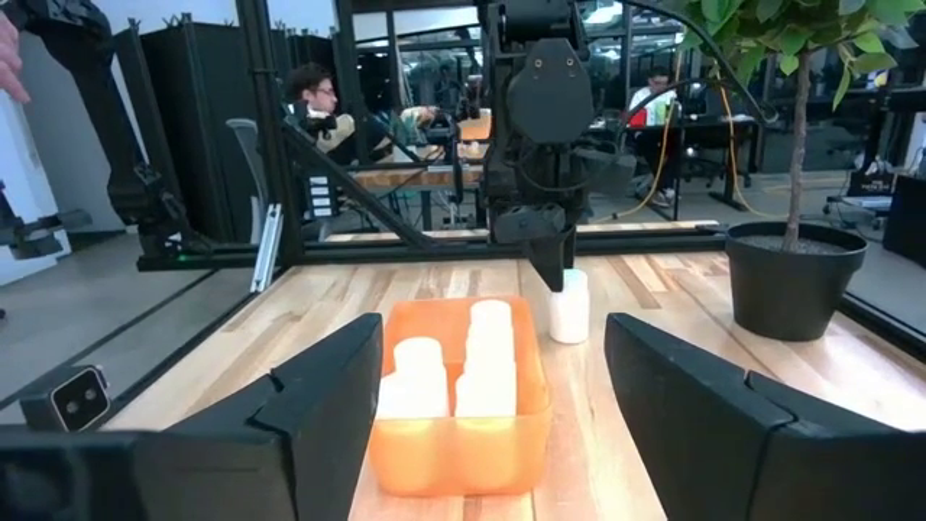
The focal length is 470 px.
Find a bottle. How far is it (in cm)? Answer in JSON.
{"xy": [570, 303], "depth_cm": 48.2}
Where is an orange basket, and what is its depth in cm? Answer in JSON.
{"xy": [439, 456], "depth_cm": 28.2}
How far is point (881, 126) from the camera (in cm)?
343.0
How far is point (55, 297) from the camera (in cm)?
314.8
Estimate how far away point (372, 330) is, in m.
0.09
